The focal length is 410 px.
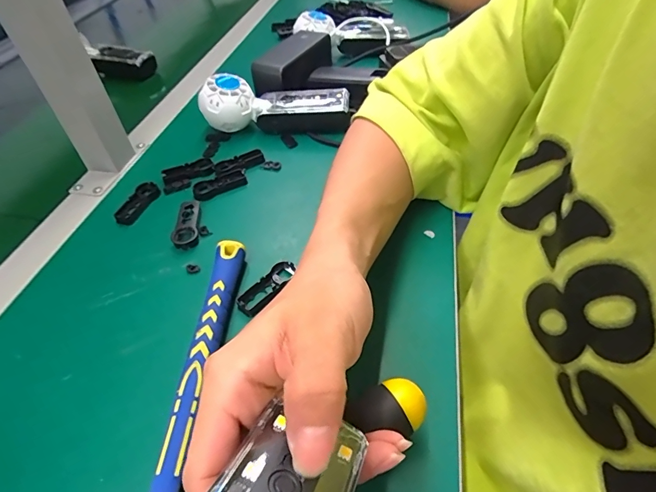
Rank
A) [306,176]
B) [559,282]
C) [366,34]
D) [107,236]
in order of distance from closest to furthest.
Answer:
[559,282] < [107,236] < [306,176] < [366,34]

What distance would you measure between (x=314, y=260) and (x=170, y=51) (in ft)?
5.540

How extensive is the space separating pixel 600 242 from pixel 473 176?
138mm

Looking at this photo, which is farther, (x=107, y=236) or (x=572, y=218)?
(x=107, y=236)

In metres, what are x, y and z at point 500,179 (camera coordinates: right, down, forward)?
(0.143, -0.055, 0.338)

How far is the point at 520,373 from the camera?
0.312m

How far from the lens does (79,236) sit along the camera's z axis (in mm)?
377

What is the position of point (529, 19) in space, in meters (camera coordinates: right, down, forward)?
(0.128, -0.145, 0.260)

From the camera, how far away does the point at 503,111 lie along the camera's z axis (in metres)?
0.295

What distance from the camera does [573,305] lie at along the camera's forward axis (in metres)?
0.247

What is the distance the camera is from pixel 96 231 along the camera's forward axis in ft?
1.249

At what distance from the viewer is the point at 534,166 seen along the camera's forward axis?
0.873ft

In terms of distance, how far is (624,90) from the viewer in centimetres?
20.9

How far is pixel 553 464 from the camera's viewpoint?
0.276 meters

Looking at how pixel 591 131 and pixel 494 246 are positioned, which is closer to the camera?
pixel 591 131

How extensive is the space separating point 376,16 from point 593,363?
68.7cm

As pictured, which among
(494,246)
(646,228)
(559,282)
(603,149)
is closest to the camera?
(646,228)

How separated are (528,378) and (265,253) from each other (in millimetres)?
229

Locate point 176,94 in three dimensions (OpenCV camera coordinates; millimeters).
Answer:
(-214, -215, 576)

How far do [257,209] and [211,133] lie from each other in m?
0.153

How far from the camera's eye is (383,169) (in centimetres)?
29.2

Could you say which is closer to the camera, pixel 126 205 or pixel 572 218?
pixel 572 218

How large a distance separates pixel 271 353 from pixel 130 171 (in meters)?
0.357
